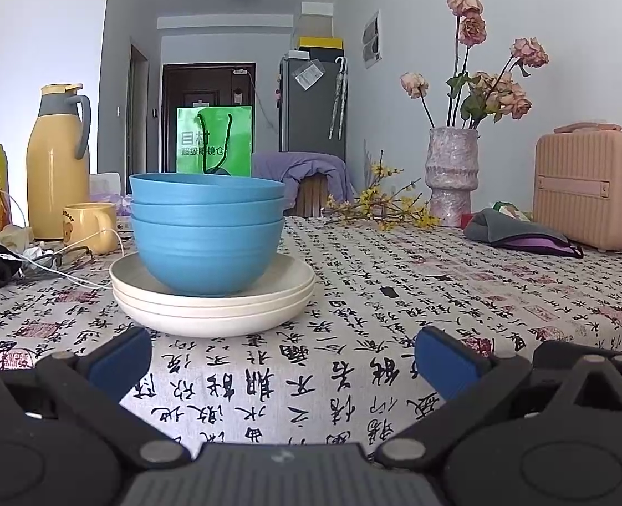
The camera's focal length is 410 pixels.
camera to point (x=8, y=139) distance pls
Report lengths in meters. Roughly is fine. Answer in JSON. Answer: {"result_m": 2.5}
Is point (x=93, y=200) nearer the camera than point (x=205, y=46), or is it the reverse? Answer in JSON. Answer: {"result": "point (x=93, y=200)"}
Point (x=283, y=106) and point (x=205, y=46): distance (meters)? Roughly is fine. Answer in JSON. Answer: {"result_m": 2.1}
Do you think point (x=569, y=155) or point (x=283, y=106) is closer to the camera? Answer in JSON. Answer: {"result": "point (x=569, y=155)"}
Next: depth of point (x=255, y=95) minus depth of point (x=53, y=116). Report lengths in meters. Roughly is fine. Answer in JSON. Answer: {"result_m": 4.3}
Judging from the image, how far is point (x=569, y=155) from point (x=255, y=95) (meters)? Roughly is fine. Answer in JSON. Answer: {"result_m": 4.7}
